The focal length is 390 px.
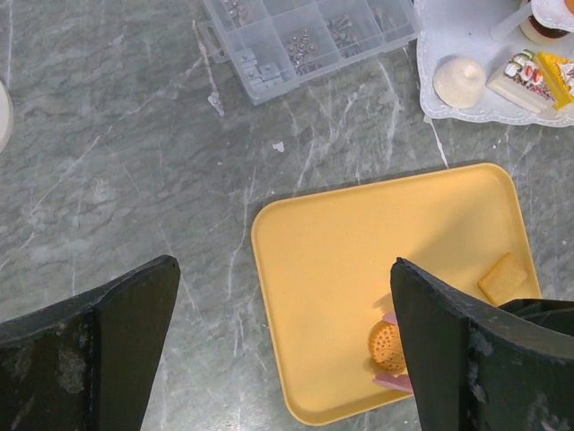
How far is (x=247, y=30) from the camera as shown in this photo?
14.66 inches

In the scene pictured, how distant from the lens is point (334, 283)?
397 millimetres

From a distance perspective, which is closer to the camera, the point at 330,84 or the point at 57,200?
the point at 57,200

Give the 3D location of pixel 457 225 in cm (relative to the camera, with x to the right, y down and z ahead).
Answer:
(19.3, 1.2, 43.0)

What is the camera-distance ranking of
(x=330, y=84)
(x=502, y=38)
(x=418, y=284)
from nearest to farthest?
(x=418, y=284) < (x=330, y=84) < (x=502, y=38)

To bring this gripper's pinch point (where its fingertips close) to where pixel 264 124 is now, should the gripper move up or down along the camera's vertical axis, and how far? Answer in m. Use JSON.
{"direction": "up", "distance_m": 0.113}

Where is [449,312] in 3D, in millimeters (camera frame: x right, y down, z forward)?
(39, 23, 91)

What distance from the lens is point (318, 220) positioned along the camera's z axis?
40.1 cm

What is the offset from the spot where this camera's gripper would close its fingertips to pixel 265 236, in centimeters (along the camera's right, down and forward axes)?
(-2.0, 0.3, 24.1)

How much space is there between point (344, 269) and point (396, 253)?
0.061 m

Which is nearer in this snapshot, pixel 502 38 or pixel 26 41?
pixel 26 41

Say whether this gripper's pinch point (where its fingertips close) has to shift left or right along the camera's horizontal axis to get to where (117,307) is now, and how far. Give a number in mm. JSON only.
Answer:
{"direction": "left", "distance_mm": 42}

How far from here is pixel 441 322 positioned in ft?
0.313

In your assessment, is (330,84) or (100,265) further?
(330,84)

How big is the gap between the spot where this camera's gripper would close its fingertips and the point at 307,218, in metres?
0.252

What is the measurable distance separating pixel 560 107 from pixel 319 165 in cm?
30.9

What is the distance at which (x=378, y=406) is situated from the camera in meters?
0.386

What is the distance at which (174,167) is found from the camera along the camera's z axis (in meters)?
0.384

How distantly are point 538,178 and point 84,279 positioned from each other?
1.683 feet

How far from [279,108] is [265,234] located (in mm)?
135

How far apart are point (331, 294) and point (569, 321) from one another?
20.2 centimetres

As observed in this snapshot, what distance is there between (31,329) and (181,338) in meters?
0.309

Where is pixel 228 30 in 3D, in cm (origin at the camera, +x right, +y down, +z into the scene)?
(-5.6, -17.6, 36.9)

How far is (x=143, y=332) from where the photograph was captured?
0.118 metres

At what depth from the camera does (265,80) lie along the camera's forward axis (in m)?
0.371

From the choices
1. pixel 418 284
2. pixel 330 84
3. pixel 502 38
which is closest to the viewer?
pixel 418 284

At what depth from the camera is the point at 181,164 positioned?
1.266 ft
